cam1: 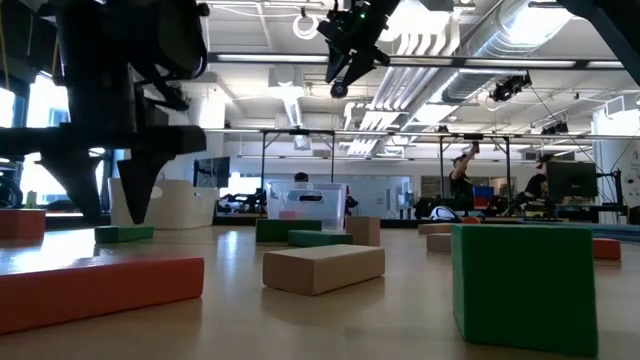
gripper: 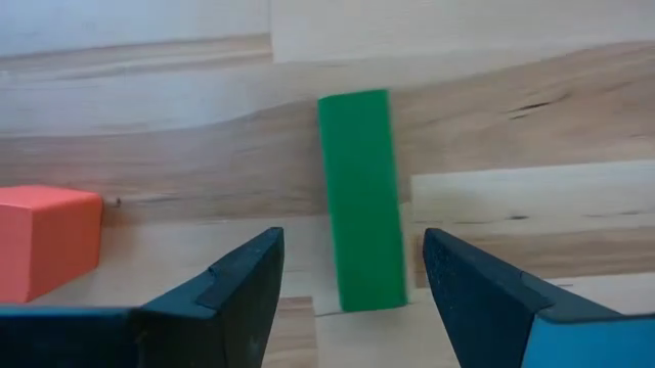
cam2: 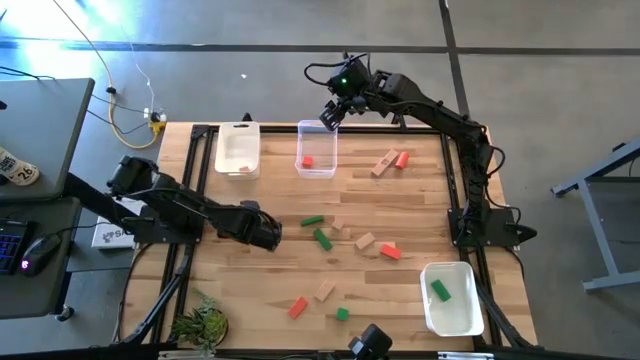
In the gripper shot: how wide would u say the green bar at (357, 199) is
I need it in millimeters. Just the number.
23
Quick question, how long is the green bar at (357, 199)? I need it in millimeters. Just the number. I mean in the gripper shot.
72
